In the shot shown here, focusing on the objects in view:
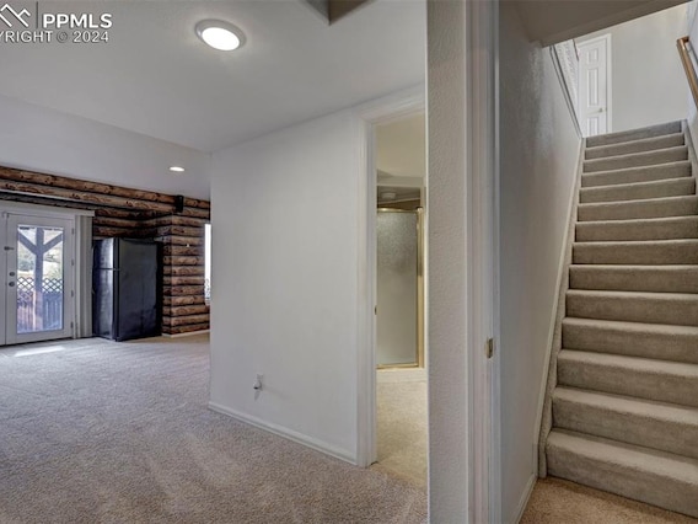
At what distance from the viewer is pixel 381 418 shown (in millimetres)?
2877

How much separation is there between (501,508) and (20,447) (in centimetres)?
296

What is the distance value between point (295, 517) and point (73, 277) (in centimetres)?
629

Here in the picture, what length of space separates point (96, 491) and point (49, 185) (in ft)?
15.0

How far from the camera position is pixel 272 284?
2.66 meters

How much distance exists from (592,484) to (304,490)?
57.3 inches

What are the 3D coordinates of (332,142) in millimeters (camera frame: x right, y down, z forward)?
(-106, -785, 2346)

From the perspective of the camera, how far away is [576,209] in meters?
3.11

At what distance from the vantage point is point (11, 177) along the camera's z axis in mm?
4505

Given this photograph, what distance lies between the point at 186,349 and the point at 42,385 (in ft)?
5.87

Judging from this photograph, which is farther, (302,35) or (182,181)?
(182,181)

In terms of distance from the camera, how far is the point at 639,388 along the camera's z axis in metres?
1.97

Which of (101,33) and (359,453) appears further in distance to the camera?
(359,453)

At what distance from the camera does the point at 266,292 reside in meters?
2.70

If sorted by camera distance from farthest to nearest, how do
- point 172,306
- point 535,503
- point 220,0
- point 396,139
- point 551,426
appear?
point 172,306, point 396,139, point 551,426, point 535,503, point 220,0

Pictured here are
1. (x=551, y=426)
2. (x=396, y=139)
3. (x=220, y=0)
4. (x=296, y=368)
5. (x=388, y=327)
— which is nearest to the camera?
(x=220, y=0)

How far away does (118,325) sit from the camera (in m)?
5.87

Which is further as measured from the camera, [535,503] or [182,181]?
[182,181]

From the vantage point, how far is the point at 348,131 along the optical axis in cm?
227

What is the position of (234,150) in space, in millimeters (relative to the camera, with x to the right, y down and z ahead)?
(-941, -914, 2949)

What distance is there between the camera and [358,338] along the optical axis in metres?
2.21

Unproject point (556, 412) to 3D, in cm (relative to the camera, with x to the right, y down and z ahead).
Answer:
(118, 85, 202)

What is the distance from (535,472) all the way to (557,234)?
1505mm
